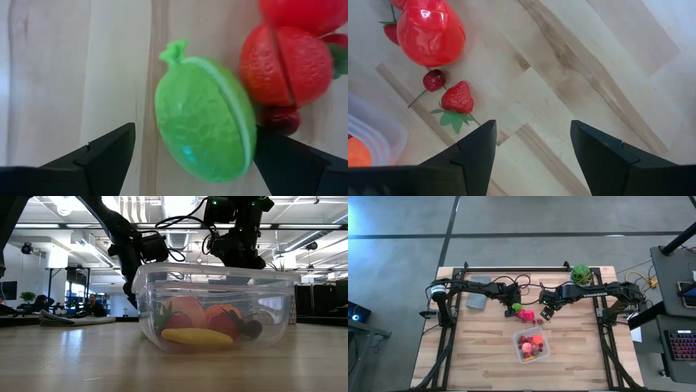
Input: I need to know: is the green fruit at [203, 133] over 100 mm from the camera? Reply YES or NO.
Output: NO
Input: Identify the one closer to the camera: point [39, 98] or point [194, 103].
Output: point [194, 103]
Input: Which one is less deep in the scene, point [252, 58] or point [162, 18]?
Output: point [252, 58]
Input: What is the distance between the camera and point [110, 123] (mm)? Roughly is fine.
Output: 124 mm
Input: Tell me how far into the scene point [27, 63] sits, measured from the camera. Use mm. Roughly is fine.
Output: 125 mm
Input: Guess how far point [263, 186] is from the lens. Use mm. Roughly is fine.
Output: 122 mm
